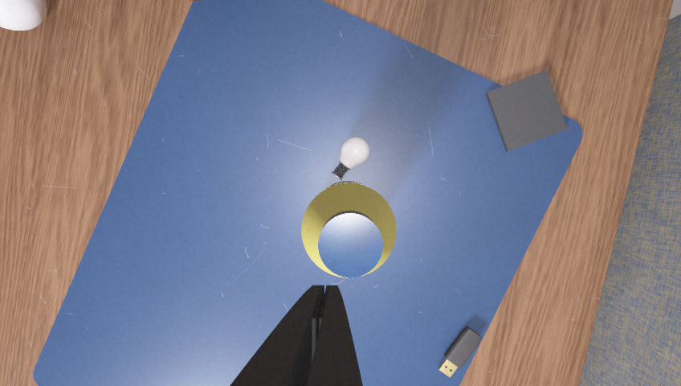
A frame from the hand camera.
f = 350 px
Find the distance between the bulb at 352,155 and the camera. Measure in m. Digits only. 0.280
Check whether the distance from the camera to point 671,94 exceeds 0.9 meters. No
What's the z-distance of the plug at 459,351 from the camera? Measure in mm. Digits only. 301
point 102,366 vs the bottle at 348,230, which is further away point 102,366
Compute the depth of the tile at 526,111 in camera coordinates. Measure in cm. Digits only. 29.5
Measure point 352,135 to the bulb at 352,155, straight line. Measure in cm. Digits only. 2.9
